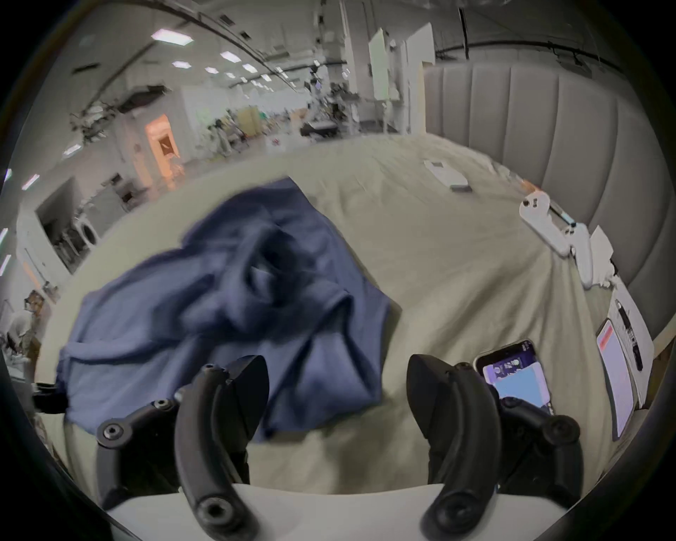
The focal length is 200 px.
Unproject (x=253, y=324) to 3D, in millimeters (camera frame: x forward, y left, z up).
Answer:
(146, 67, -43)

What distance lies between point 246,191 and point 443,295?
27.7cm

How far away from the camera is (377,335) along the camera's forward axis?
5.41 inches

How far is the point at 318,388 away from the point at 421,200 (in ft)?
0.89

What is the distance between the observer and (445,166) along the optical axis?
13.77 inches

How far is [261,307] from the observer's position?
150 mm

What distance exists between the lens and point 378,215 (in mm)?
250

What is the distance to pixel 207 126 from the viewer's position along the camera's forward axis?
421.4 centimetres

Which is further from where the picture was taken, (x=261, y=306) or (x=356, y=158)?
(x=356, y=158)

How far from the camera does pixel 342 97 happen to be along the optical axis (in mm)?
2671

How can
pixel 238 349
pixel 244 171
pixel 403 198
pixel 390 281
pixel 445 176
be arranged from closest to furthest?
pixel 238 349 → pixel 390 281 → pixel 403 198 → pixel 445 176 → pixel 244 171

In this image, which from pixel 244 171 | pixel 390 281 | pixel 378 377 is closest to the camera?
pixel 378 377

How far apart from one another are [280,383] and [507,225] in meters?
0.32

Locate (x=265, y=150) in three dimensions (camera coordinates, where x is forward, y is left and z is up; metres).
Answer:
(3.449, 1.492, 2.464)

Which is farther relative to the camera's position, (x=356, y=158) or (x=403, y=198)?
(x=356, y=158)

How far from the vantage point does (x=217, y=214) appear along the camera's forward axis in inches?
9.49

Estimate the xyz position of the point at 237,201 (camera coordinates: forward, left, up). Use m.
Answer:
(0.248, 0.142, 0.097)

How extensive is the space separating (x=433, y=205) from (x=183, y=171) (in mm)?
6921

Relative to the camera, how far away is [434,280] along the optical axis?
16.8cm

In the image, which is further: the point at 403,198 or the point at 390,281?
the point at 403,198

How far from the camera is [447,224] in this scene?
0.732 feet

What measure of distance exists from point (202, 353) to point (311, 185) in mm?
321

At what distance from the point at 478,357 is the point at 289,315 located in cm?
15.1
